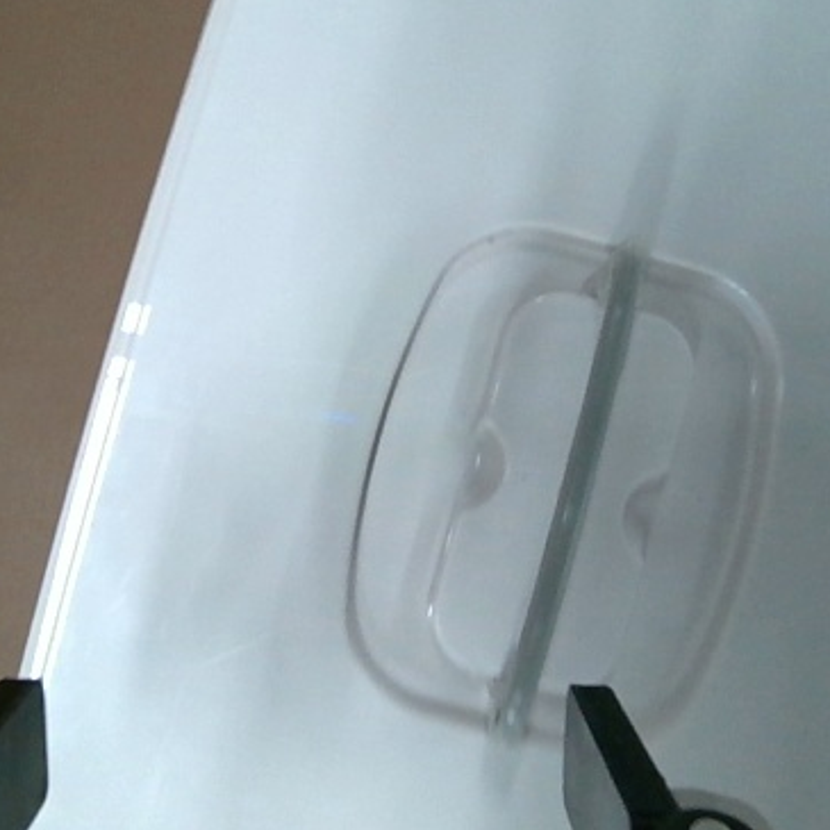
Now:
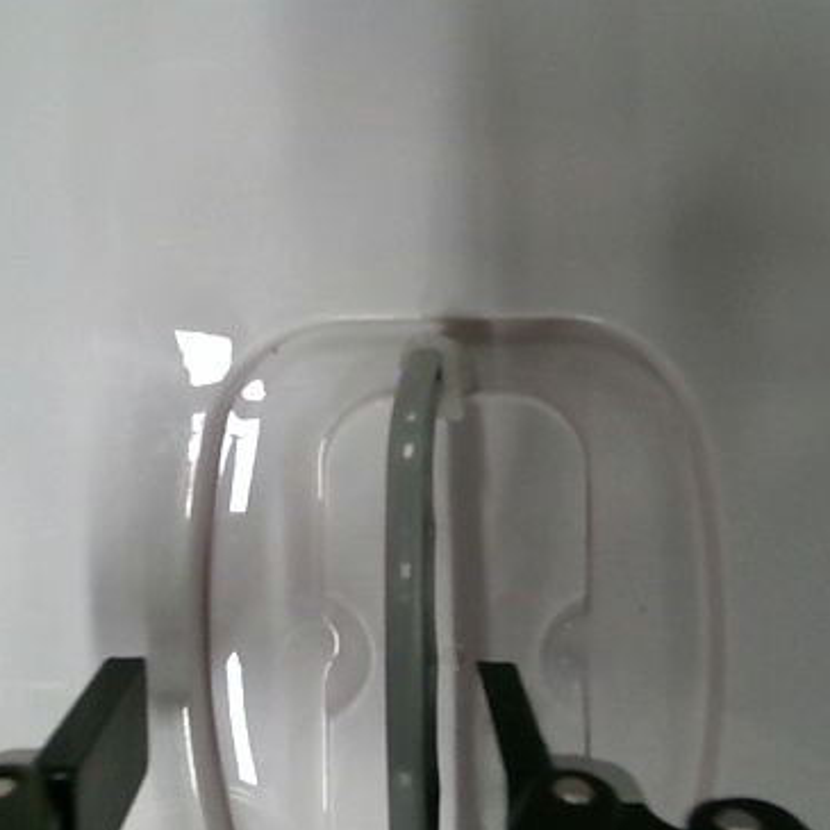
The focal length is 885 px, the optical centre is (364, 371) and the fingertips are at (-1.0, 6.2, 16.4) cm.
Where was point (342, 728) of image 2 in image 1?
[465, 524]
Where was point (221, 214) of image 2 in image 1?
[487, 134]
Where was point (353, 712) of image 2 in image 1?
[478, 514]
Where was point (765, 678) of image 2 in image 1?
[772, 568]
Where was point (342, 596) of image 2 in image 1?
[494, 426]
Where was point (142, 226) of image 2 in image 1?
[428, 125]
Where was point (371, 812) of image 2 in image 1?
[473, 595]
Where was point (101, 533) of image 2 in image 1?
[332, 330]
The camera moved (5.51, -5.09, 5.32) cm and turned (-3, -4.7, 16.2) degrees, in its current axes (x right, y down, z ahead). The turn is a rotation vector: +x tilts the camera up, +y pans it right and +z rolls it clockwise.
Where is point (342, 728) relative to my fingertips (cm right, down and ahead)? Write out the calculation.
Same point in image 1: (465, 524)
Lens distortion: small
With the camera's turn undone = (465, 524) rotated by (3, 4.7, -16.2) degrees = (570, 434)
Parallax in y = 434 − 728 = -294 px
Pixels from centre = 434 − 371 = 63 px
Depth = (focal length × move down − pixels from centre × move ahead) / parallax = (885 × (-5.09) − 63 × 5.32) / (-294) = (-4504.65 − 335.16) / (-294) = -4839.81 / (-294) = 16.5 cm
Right of the camera = (x − centre x) × depth / focal length = (342 − 364) × 16.5 / 885 = -0.4 cm
Down from the camera = (y − centre y) × depth / focal length = (728 − 371) × 16.5 / 885 = 6.7 cm
Offset = (right, down, depth) − fingertips = (-0.4, 6.7, 16.5) − (-1.0, 6.2, 16.4) = (0.6, 0.5, 0.1) cm
Between the fingers? yes
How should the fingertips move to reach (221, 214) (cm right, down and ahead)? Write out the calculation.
Same point in image 1: (487, 134)
Lens distortion: small
With the camera's turn undone = (487, 134) rotated by (3, 4.7, -16.2) degrees = (484, 45)
Parallax in x = 484 − 221 = 263 px
Pixels from centre = 484 − 364 = 120 px
Depth = (focal length × move right − pixels from centre × move ahead) / parallax = (885 × 5.51 − 120 × 5.32) / 263 = (4876.35 − 638.4) / 263 = 4237.95 / 263 = 16.1 cm
Right of the camera = (x − centre x) × depth / focal length = (221 − 364) × 16.1 / 885 = -2.6 cm
Down from the camera = (y − centre y) × depth / focal length = (214 − 371) × 16.1 / 885 = -2.9 cm
Offset = (right, down, depth) − fingertips = (-2.6, -2.9, 16.1) − (-1.0, 6.2, 16.4) = (-1.6, -9.1, -0.3) cm
Between the fingers? no
